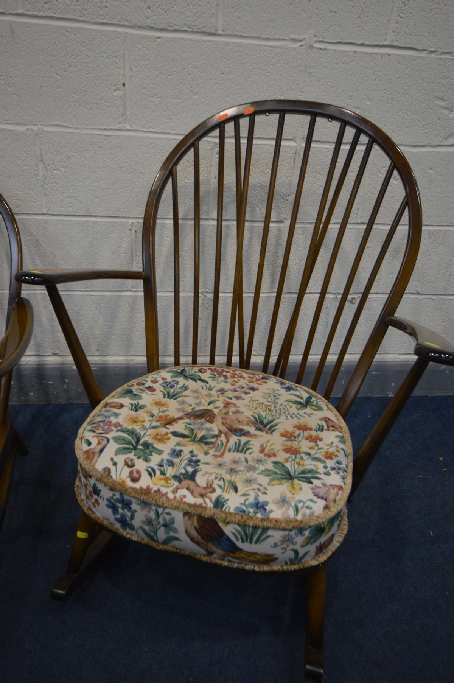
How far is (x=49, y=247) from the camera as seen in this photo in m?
1.18

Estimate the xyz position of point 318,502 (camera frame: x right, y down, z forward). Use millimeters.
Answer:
(132, 231, 604)

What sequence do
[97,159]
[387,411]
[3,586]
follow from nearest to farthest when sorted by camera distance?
1. [387,411]
2. [3,586]
3. [97,159]

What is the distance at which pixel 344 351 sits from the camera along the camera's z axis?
904mm

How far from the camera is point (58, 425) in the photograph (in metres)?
1.31

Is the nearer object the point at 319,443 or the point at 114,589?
the point at 319,443

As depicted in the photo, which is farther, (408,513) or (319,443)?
(408,513)

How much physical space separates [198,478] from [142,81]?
0.93 m

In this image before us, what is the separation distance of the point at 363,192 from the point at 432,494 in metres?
0.86

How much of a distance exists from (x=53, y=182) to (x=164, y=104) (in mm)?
350

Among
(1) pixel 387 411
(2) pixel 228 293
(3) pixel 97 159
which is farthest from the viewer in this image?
(2) pixel 228 293

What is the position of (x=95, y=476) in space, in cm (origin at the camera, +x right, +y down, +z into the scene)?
(-20, 21, 64)

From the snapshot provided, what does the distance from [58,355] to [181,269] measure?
49 centimetres

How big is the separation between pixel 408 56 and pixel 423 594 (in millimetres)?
1274

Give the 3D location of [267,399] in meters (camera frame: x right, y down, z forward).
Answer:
(0.08, 0.11, 0.82)

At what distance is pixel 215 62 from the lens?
1011 mm

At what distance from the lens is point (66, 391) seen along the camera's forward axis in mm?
1396

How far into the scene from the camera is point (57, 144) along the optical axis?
1064 millimetres

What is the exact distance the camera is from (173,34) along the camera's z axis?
98cm

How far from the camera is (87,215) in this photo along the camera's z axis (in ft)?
3.76

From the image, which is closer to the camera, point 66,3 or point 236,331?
point 66,3

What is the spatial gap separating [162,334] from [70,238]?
39 cm

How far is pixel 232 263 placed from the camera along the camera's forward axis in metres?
1.23
